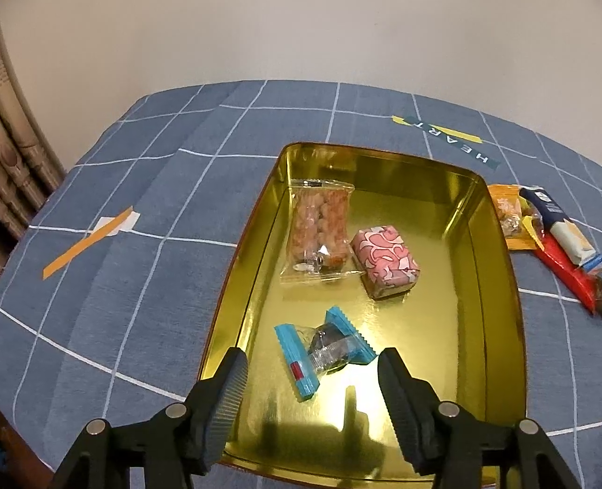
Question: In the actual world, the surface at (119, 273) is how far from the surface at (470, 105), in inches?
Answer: 22.2 in.

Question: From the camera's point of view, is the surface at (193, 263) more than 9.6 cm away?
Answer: Yes.

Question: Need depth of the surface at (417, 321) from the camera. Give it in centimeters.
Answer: 18.9 cm.

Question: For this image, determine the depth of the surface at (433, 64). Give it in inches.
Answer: 14.8 in.

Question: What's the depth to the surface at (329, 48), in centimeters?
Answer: 39.9 cm.

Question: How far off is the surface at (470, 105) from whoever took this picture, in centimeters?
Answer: 40.7 cm.

